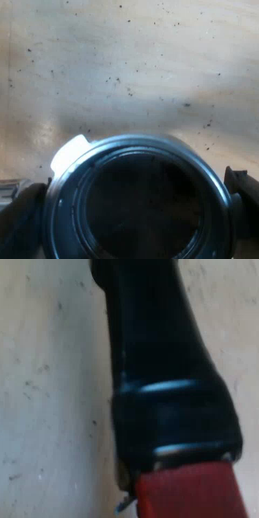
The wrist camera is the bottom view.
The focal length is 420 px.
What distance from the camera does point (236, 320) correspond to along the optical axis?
0.254m

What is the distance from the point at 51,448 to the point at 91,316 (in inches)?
3.28

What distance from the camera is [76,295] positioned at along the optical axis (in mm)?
257

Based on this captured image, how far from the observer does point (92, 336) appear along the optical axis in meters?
0.248

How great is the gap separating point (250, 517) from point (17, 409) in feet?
0.451

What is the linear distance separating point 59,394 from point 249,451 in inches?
4.30

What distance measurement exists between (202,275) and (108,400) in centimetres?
9.9

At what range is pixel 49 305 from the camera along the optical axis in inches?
9.99

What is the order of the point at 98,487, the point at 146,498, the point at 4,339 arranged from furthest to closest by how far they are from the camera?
the point at 4,339 > the point at 98,487 > the point at 146,498

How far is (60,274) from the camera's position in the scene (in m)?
0.261

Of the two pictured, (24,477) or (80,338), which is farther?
(80,338)

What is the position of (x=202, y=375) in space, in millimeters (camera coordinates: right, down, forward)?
(19, -3, 111)

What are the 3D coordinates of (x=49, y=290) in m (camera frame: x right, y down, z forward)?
(-0.049, -0.060, 0.257)

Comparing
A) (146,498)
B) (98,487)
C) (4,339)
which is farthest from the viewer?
(4,339)

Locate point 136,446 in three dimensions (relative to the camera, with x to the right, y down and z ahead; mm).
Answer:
(2, 15, 103)

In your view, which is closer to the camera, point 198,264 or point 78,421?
point 78,421

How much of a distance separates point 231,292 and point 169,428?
0.586 feet

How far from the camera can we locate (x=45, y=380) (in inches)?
9.35

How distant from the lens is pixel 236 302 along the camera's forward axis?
0.258 m

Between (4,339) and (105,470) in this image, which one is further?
(4,339)

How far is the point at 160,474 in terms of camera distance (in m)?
0.102

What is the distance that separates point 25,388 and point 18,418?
0.018 metres

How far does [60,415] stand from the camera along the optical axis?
0.757 feet
